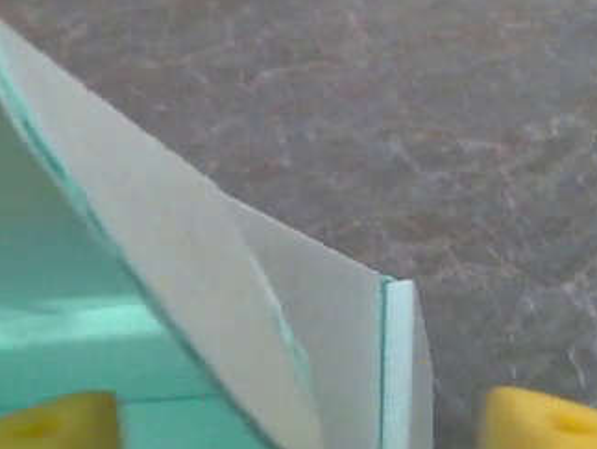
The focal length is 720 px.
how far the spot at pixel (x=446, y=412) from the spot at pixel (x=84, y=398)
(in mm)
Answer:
144 mm
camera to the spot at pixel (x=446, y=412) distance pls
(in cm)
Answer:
21.2 cm
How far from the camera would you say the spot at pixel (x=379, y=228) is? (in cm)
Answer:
26.7 cm
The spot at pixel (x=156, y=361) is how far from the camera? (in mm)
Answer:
201 mm
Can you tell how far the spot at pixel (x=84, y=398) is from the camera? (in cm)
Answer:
8.9 cm
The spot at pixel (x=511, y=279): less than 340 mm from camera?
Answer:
Yes
